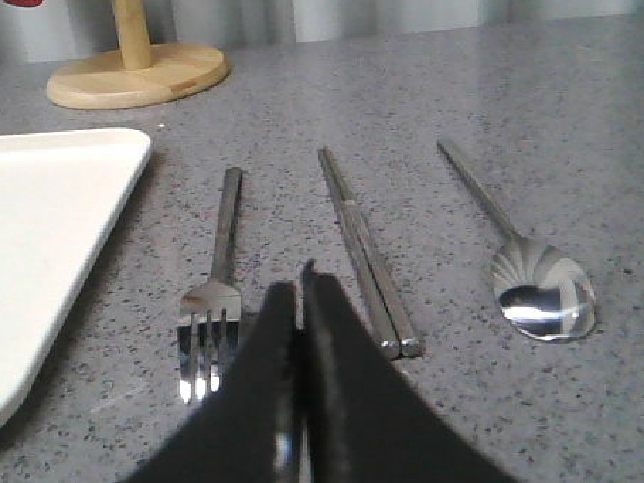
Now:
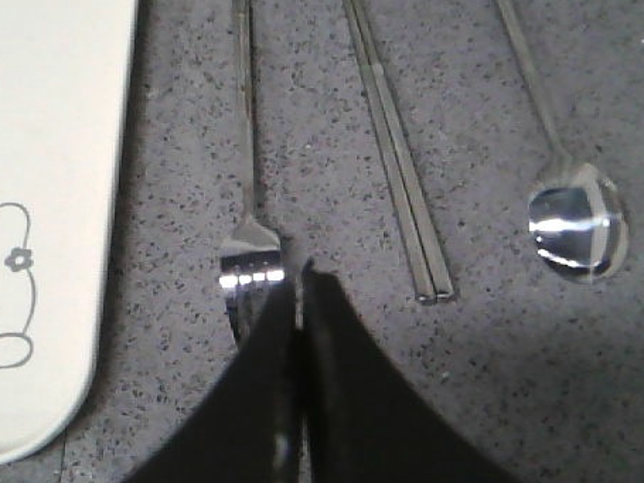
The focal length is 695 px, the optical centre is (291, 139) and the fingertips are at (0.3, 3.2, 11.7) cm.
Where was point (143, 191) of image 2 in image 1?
[114, 285]
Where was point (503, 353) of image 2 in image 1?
[473, 396]
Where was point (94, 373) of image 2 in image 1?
[16, 408]
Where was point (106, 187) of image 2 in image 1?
[76, 275]
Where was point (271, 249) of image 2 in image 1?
[234, 299]
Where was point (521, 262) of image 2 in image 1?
[489, 328]
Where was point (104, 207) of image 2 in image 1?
[69, 288]
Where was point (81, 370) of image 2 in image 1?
[1, 402]
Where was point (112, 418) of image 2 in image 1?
[28, 455]
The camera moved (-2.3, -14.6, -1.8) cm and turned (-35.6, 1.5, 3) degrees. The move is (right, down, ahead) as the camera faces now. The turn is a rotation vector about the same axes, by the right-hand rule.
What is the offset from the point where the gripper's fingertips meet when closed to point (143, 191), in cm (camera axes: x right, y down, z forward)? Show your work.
Same point in image 1: (114, 285)
Lens distortion: small
Without the rotation = (114, 285) rotated by (35.6, -1.5, -3) degrees = (78, -156)
Parallax in y = -156 − 191 = -347 px
Pixels from centre = -156 − 139 = -295 px
Depth = (focal length × move down − pixels from centre × move ahead) ÷ parallax = (695 × (-14.6) − (-295) × (-1.8)) ÷ (-347) = (-10147 − 531) ÷ (-347) = -10678 ÷ (-347) = 30.8 cm
Right of the camera = (x − centre x) × depth ÷ focal length = (143 − 291) × 30.8 ÷ 695 = -6.6 cm
Down from the camera = (y − centre y) × depth ÷ focal length = (191 − 139) × 30.8 ÷ 695 = 2.3 cm
From the fingertips = (right, down, depth) − fingertips = (-6.6, 2.3, 30.8) − (0.3, 3.2, 11.7) = (-6.9, -0.9, 19.1) cm
Is that point where the fingertips would close? no
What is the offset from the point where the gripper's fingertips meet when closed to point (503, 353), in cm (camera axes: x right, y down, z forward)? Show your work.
Same point in image 1: (473, 396)
Lens distortion: small
Without the rotation = (473, 396) rotated by (35.6, -1.5, -3) degrees = (450, -61)
Parallax in y = -61 − 353 = -414 px
Pixels from centre = -61 − 139 = -200 px
Depth = (focal length × move down − pixels from centre × move ahead) ÷ parallax = (695 × (-14.6) − (-200) × (-1.8)) ÷ (-414) = (-10147 − 360) ÷ (-414) = -10507 ÷ (-414) = 25.4 cm
Right of the camera = (x − centre x) × depth ÷ focal length = (503 − 291) × 25.4 ÷ 695 = 7.7 cm
Down from the camera = (y − centre y) × depth ÷ focal length = (353 − 139) × 25.4 ÷ 695 = 7.8 cm
From the fingertips = (right, down, depth) − fingertips = (7.7, 7.8, 25.4) − (0.3, 3.2, 11.7) = (7.4, 4.6, 13.7) cm
Is that point where the fingertips would close? no
